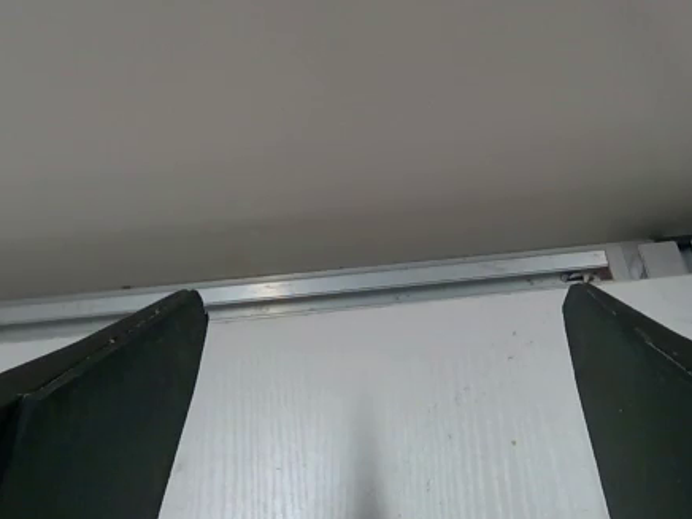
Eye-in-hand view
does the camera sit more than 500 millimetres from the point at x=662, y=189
no
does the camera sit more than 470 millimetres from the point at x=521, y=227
no
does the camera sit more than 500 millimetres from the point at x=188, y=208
no
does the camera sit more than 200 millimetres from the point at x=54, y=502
no
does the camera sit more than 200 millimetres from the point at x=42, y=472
no
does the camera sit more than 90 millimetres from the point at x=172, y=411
yes
